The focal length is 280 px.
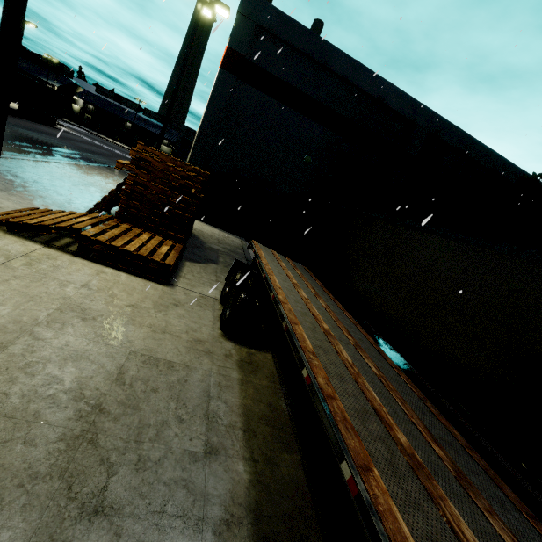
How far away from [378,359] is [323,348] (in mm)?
1272

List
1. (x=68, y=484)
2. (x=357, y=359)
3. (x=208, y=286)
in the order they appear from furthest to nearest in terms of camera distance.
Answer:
(x=208, y=286), (x=357, y=359), (x=68, y=484)

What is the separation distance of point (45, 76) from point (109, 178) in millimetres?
67457

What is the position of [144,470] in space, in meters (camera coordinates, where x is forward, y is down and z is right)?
(2.68, 1.93, -1.22)

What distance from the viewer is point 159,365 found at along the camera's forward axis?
4063 millimetres

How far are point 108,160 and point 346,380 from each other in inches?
1219

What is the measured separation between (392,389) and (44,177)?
44.3 ft

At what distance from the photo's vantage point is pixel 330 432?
84.8 inches

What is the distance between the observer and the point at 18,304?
4000 mm

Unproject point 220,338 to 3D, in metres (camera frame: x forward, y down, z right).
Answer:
(5.45, 1.33, -0.97)

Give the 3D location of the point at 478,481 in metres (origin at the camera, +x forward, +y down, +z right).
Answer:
(2.54, 1.91, 1.87)

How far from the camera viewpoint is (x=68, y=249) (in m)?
6.15

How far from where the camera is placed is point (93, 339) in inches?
157

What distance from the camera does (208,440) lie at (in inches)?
129

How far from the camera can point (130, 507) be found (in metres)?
2.37

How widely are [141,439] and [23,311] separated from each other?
2.63 m

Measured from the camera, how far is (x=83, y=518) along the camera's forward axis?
2171 mm

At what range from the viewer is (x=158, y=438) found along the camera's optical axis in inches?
120

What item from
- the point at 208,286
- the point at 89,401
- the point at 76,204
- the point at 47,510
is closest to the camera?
the point at 47,510

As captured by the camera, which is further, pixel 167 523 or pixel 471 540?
pixel 167 523

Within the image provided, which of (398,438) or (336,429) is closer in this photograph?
(336,429)

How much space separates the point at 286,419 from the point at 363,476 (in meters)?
2.53

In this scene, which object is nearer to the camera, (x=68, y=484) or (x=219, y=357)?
(x=68, y=484)
